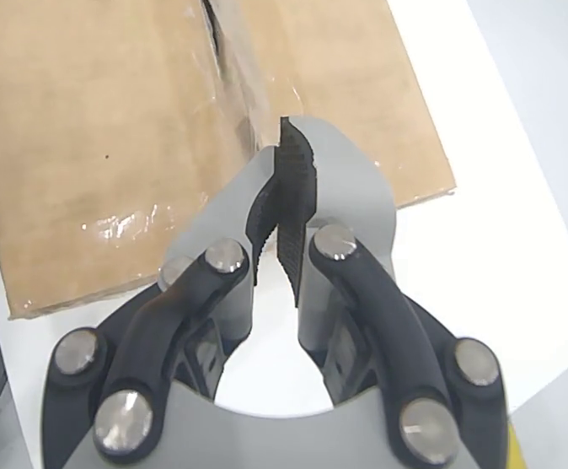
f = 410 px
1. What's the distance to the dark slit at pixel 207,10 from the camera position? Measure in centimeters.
20.6 centimeters.
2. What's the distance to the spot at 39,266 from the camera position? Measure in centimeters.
17.8 centimeters.
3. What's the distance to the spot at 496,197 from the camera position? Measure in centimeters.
47.6 centimeters.
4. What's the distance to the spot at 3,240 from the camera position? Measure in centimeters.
17.3 centimeters.
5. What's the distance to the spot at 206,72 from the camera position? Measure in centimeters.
20.4 centimeters.
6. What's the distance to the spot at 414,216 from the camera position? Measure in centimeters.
43.6 centimeters.
